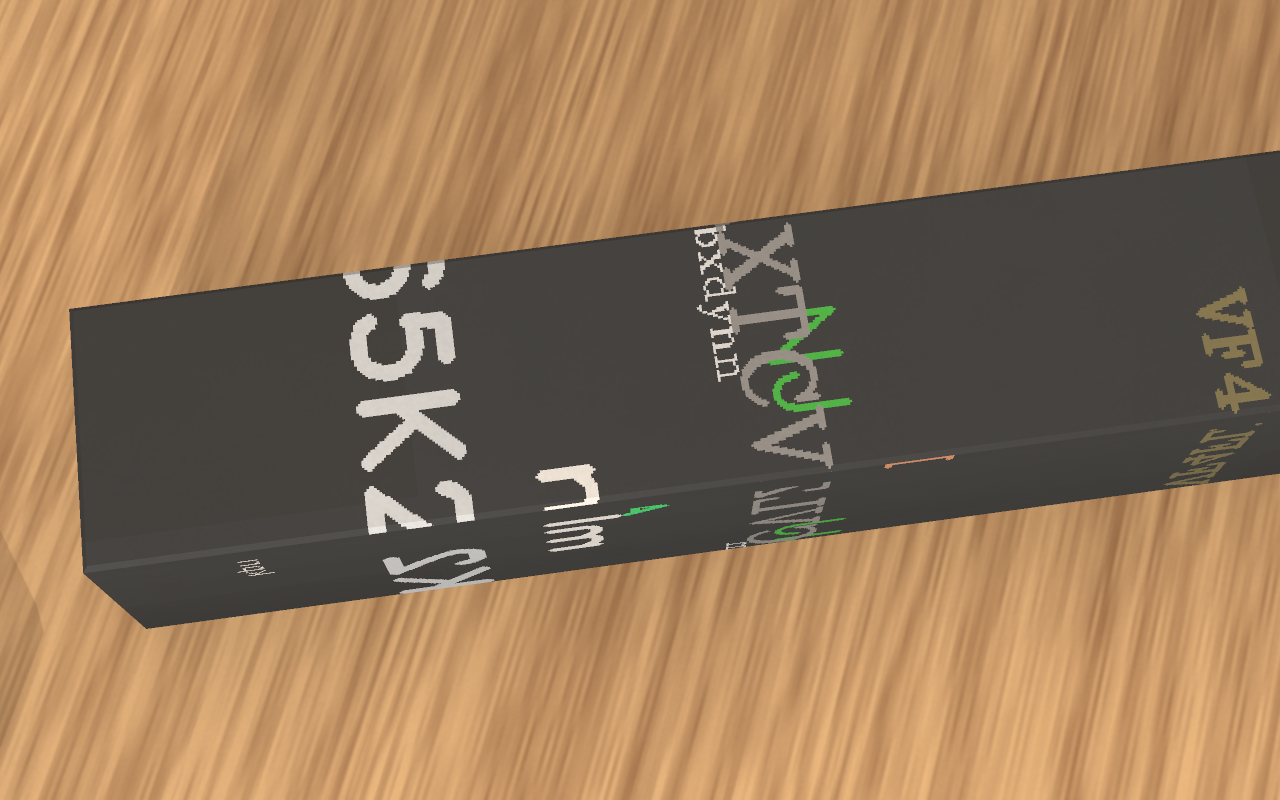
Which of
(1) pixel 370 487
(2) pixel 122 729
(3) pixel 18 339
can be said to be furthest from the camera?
(3) pixel 18 339

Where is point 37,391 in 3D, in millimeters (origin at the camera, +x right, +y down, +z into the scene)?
(-104, -1, 350)

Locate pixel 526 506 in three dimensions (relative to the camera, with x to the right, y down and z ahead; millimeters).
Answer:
(-17, 16, 300)

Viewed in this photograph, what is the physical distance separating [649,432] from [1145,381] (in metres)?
0.075

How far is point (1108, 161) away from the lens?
362 mm

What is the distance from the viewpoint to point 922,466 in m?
0.307

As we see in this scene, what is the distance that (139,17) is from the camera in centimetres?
37.2

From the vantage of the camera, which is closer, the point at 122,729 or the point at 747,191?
the point at 122,729

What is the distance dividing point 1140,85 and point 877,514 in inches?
3.87

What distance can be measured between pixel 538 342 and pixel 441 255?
0.055 metres

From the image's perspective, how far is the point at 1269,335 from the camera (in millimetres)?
308

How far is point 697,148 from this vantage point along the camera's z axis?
1.192 feet

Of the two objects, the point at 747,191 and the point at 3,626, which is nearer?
the point at 3,626

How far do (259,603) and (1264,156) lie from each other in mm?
175

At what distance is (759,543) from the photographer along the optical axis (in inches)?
13.32

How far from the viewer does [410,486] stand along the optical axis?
0.301 m

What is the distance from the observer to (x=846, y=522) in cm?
33.3

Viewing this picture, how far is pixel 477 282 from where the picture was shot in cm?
31.2

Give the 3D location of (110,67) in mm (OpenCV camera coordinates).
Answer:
(-96, -61, 369)

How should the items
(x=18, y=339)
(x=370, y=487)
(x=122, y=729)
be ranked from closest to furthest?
(x=370, y=487) < (x=122, y=729) < (x=18, y=339)

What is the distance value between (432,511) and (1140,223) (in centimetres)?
11.8

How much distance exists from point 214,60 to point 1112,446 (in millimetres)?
175

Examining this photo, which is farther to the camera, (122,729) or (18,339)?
(18,339)
